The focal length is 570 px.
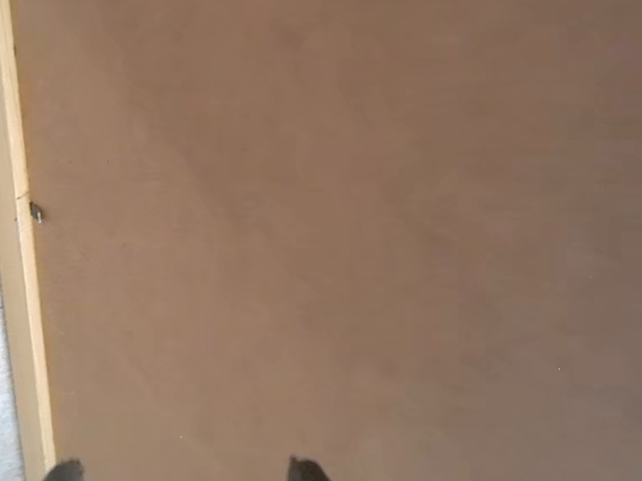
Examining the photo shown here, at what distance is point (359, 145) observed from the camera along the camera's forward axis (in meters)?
0.120

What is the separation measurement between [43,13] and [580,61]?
12.7 cm

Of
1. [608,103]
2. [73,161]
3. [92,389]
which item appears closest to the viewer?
[608,103]

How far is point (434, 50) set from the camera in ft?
0.353

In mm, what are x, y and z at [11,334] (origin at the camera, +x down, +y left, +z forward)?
(33, 112, 192)

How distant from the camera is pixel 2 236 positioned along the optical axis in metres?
0.174

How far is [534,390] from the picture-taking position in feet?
0.413

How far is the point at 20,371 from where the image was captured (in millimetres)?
199

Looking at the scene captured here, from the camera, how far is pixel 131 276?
0.164 m

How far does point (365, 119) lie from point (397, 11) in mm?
20

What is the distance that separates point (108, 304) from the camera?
0.566 feet

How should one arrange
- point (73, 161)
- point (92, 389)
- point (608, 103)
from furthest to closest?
1. point (92, 389)
2. point (73, 161)
3. point (608, 103)

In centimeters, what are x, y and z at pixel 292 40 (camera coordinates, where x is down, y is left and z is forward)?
(-3.9, 0.6, 11.7)

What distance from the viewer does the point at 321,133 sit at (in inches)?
4.82

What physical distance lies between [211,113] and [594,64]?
75mm

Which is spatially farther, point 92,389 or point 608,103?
point 92,389

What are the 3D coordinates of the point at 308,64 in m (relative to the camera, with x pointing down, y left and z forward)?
(-0.034, 0.003, 0.118)

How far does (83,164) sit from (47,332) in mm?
70

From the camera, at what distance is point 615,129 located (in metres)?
0.102

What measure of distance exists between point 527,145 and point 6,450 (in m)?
0.210

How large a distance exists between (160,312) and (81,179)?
4.4 centimetres
